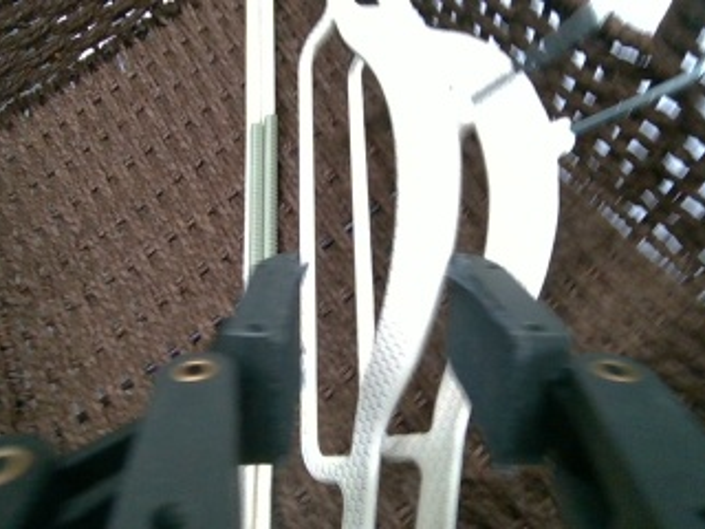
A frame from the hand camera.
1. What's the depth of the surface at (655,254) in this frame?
Roughly 19.5cm
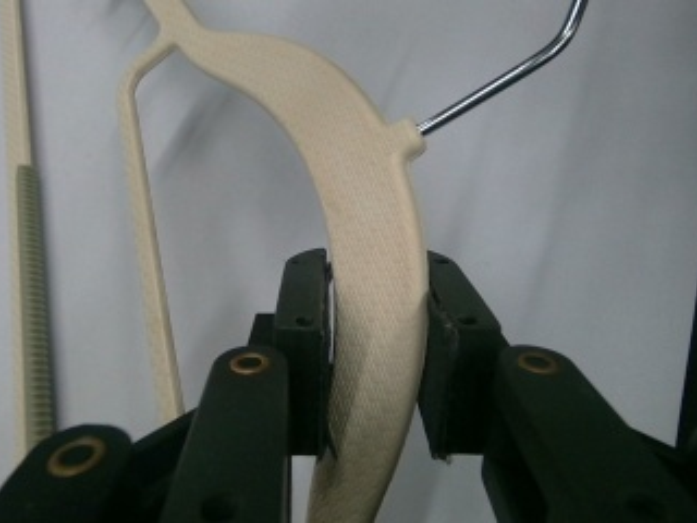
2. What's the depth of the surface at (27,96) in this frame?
Roughly 17.5cm
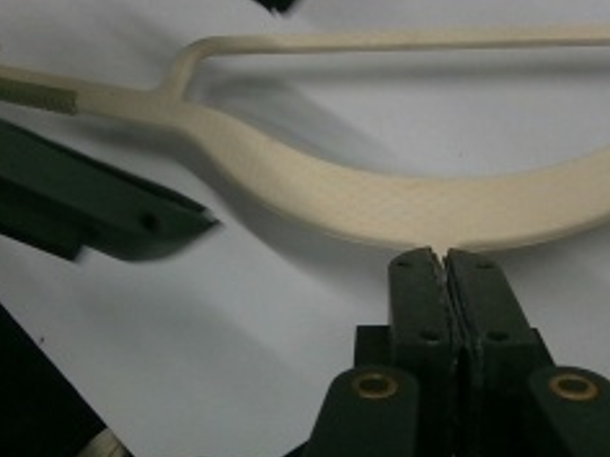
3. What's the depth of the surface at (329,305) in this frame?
Roughly 13.7cm
